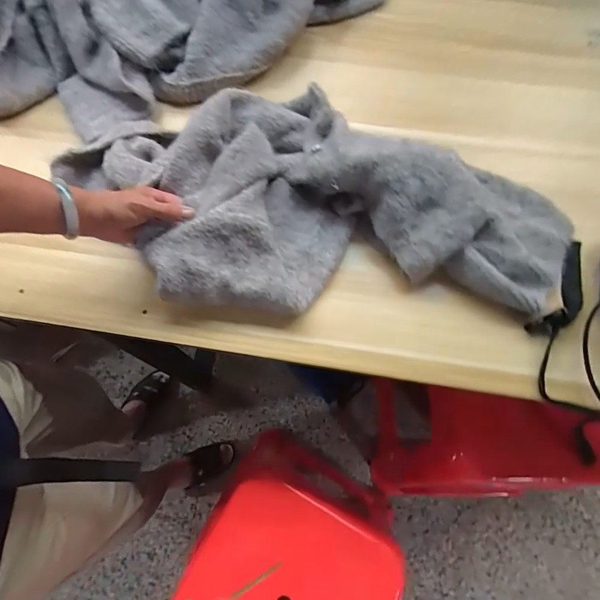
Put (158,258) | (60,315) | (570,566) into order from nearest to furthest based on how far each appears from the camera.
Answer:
(158,258)
(60,315)
(570,566)

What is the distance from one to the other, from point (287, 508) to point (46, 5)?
87.3 centimetres

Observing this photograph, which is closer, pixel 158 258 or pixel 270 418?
pixel 158 258

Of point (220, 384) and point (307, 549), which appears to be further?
point (220, 384)

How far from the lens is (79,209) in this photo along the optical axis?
44.8 centimetres

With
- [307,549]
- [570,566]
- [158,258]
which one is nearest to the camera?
[158,258]

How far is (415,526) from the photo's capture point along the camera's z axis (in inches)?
41.01

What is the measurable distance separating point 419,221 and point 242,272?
0.245 meters

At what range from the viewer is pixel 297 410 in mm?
1136

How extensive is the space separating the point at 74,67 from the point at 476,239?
0.683 m

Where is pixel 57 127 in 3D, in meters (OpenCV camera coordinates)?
(-0.391, -0.278, 0.628)

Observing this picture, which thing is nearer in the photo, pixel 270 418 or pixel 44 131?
pixel 44 131

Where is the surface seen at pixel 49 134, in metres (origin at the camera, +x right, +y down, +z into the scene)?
(-0.404, -0.267, 0.628)

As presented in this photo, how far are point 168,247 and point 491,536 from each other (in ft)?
3.641

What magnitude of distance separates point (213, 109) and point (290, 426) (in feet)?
2.854

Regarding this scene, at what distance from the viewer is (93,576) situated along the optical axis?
0.986 metres

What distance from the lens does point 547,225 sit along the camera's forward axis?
587 mm

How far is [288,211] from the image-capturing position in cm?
55.7

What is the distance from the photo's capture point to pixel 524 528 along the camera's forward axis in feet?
3.410

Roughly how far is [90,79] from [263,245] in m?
0.425

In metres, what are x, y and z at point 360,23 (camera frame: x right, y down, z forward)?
(0.121, -0.553, 0.778)

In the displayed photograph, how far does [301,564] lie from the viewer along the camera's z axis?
0.604m

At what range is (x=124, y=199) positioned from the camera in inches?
18.36
